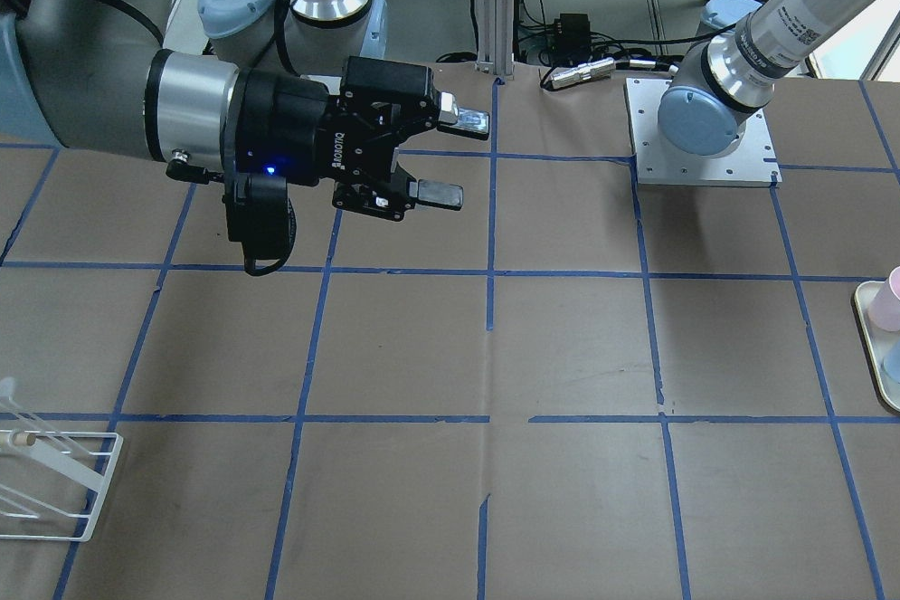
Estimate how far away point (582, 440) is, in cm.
83.9
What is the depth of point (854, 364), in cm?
91.6
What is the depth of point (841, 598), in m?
0.758
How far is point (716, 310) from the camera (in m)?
0.951
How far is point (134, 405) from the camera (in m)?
0.836
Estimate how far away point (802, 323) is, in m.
0.948
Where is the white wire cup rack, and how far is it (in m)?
(18, 480), 0.780 m
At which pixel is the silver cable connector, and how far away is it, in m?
(605, 67), 1.200 m
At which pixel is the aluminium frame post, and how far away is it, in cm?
(494, 13), 109.2 cm
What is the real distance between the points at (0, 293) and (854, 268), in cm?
128.1
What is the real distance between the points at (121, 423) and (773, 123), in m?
1.147
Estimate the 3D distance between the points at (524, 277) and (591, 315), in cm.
11.8
